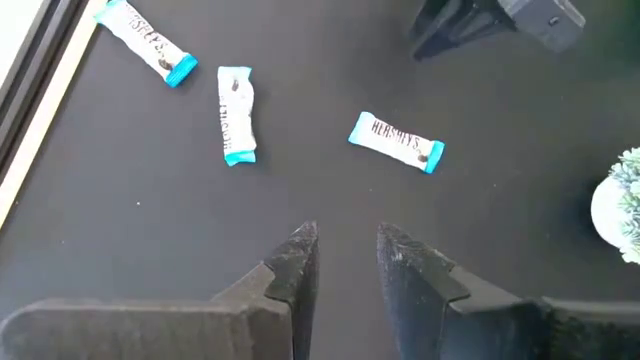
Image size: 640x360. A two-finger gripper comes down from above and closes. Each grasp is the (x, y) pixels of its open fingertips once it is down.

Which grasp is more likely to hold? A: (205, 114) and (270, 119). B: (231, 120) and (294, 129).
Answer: A

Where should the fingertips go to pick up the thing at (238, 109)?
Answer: [[211, 117], [265, 116]]

